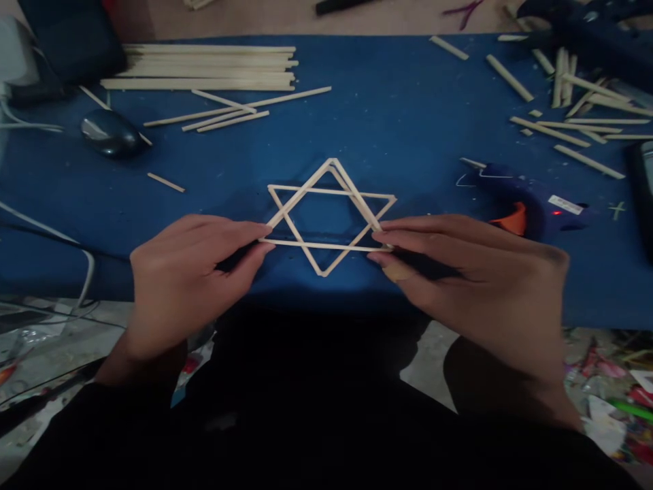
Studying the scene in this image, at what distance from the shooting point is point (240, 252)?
0.578 ft

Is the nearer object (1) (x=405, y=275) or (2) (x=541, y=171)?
(1) (x=405, y=275)

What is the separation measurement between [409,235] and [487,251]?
45 mm

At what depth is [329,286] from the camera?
219 millimetres

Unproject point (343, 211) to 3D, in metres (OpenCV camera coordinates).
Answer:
(0.014, -0.043, 0.218)

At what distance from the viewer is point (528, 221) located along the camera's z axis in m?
0.236

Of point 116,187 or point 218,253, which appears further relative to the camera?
point 116,187

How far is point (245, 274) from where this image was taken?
166 mm

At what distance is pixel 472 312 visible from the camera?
164mm

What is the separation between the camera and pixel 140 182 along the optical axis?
0.613 feet

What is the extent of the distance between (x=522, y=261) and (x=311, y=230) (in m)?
0.139

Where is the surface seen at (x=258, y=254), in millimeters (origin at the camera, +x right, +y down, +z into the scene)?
(-59, 11, 179)

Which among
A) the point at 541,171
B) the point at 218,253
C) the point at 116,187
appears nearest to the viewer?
the point at 218,253

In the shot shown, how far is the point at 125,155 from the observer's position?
175 mm

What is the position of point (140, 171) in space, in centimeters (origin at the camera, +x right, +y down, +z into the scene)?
(-18.7, -9.9, 18.8)

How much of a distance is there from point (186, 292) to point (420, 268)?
17.7 cm

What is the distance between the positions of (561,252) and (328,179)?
0.558 ft

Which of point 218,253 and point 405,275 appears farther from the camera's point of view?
point 405,275

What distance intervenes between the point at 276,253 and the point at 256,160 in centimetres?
12.5

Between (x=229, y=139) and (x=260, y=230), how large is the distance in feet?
0.445

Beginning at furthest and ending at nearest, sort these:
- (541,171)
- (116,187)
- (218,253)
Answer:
(541,171) > (116,187) > (218,253)

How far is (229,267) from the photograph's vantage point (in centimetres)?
16.7

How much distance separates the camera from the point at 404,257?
0.668ft
